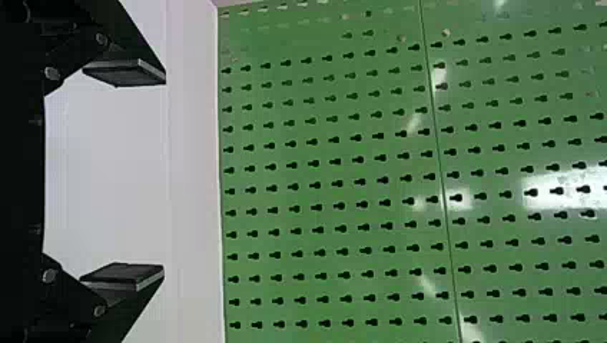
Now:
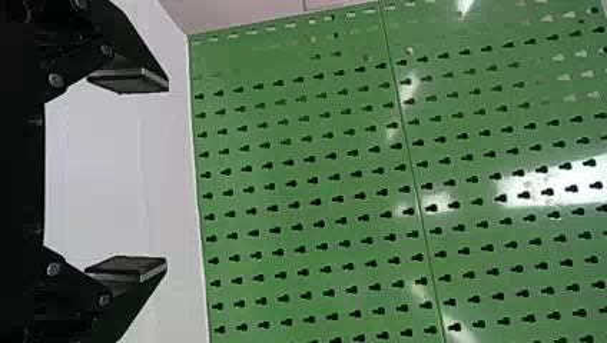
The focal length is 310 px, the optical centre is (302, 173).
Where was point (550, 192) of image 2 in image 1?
[586, 189]
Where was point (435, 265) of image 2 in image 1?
[456, 255]
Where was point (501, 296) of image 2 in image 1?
[523, 292]
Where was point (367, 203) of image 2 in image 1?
[389, 188]
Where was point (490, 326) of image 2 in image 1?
[508, 322]
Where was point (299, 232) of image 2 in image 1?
[319, 212]
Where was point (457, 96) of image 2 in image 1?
[493, 83]
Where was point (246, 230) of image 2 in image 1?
[266, 207]
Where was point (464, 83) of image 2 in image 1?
[502, 70]
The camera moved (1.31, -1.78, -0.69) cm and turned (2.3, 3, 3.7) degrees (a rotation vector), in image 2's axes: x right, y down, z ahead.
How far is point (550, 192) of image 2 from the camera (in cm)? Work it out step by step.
In image 1: (586, 189)
Lens distortion: small
Corrected for the turn = (586, 189) rotated by (-2.3, -3, -3.7) degrees = (559, 183)
Shift in x = 559 - 550 = 9 px, too small to triangulate
Estimated depth ≈ 67.1 cm
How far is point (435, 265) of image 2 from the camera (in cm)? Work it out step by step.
In image 1: (456, 255)
Lens distortion: small
Corrected for the turn = (456, 255) rotated by (-2.3, -3, -3.7) degrees = (443, 257)
Shift in x = 443 - 435 = 8 px, too small to triangulate
Estimated depth ≈ 66.1 cm
